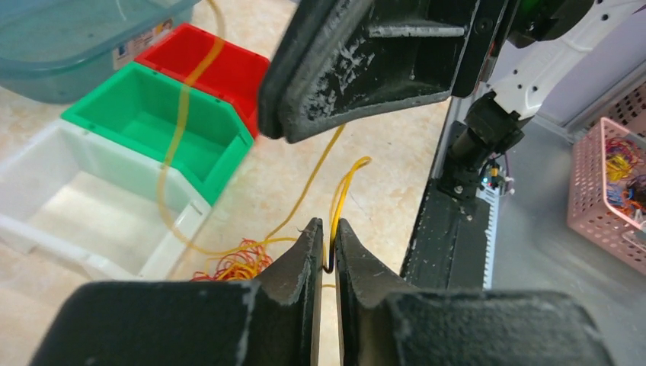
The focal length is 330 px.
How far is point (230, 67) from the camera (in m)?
0.525
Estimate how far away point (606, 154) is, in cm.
67.3
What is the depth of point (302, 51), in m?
0.079
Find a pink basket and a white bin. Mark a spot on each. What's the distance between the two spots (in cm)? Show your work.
Pink basket: pixel (595, 219), depth ≈ 55.3 cm
White bin: pixel (79, 213), depth ≈ 37.6 cm
Gap across the image ≈ 74.1 cm
Depth gap = 55.3 − 37.6 = 17.7 cm
Distance = √(gap across the image² + depth gap²) = √(74.1² + 17.7²) = 76.2 cm
